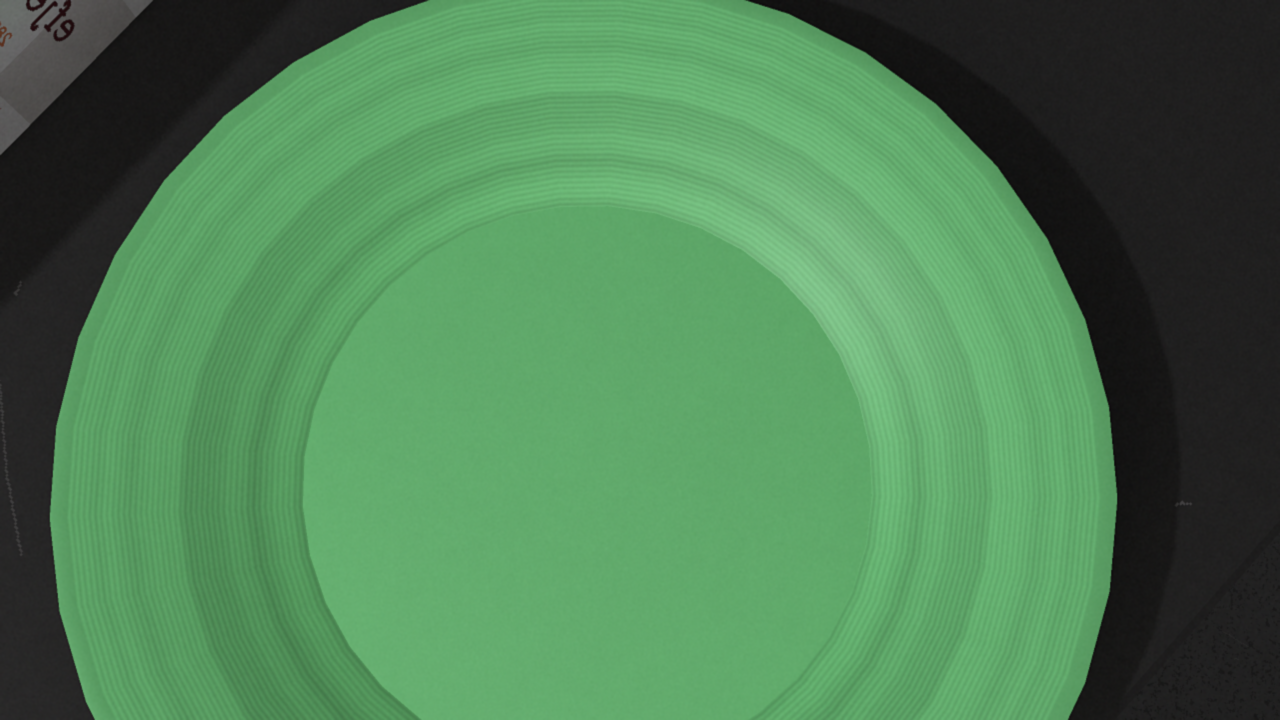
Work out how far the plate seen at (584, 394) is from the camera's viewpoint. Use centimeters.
Around 28.6 cm.
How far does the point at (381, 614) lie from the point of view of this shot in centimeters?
27.6 cm.
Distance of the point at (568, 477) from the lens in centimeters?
I'd say 28.2 cm.
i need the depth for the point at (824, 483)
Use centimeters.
I'd say 28.2 cm.
